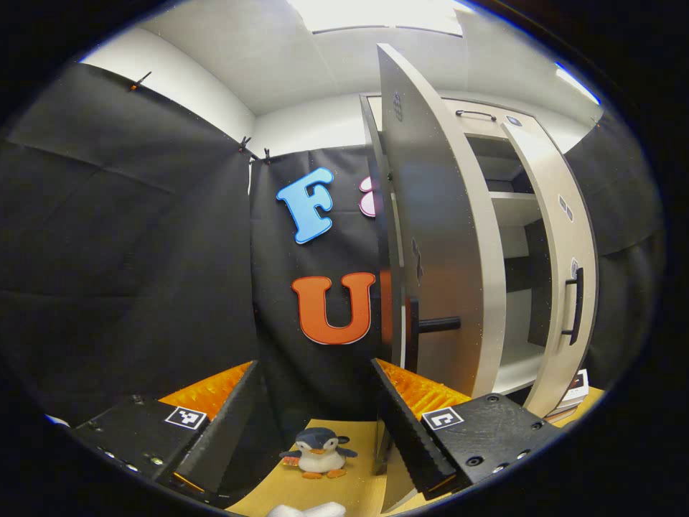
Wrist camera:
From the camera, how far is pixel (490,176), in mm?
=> 555 mm
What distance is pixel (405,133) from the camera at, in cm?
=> 21.8 cm
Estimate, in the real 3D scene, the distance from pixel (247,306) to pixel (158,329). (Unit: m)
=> 0.391 m
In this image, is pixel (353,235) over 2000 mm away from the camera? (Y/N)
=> N
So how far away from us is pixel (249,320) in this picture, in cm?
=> 78.5 cm
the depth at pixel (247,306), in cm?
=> 79.7 cm
